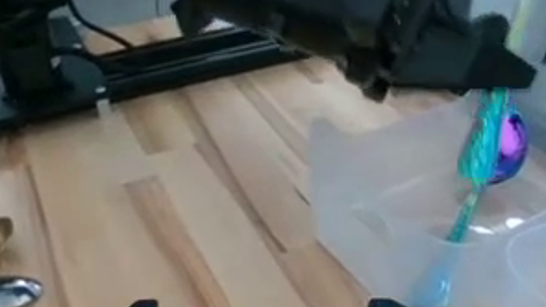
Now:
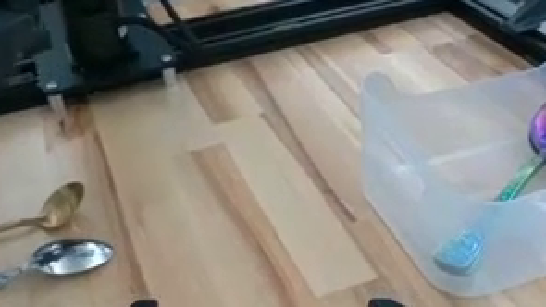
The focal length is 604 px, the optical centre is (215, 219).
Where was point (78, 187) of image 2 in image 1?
[7, 222]
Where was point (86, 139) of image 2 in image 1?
[17, 172]
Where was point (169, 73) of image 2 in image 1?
[103, 103]
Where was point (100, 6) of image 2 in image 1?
[33, 37]
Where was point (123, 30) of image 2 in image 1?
[56, 61]
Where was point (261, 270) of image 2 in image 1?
[193, 304]
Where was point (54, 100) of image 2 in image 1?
out of view
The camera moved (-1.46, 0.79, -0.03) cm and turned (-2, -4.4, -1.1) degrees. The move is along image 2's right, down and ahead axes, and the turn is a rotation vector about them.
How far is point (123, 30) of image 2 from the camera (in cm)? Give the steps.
In image 1: (56, 61)
Lens distortion: small
Corrected for the turn = (56, 61) rotated by (2, 4.4, 1.1) degrees = (107, 39)
Disparity in x = 107 − 123 = -16 px
Pixels from centre = 107 − 215 = -108 px
Depth = (focal length × move right − pixels from centre × move ahead) / disparity = (604 × (-1.46) − (-108) × (-0.03)) / (-16) = (-881.84 − 3.24) / (-16) = -885.08 / (-16) = 55.3 cm
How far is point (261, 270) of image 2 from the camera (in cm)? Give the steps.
In image 1: (193, 304)
Lens distortion: small
Corrected for the turn = (193, 304) rotated by (2, 4.4, 1.1) degrees = (238, 283)
Disparity in x = 238 − 261 = -23 px
Pixels from centre = 238 − 215 = 23 px
Depth = (focal length × move right − pixels from centre × move ahead) / disparity = (604 × (-1.46) − 23 × (-0.03)) / (-23) = (-881.84 − (-0.69)) / (-23) = -881.15 / (-23) = 38.3 cm
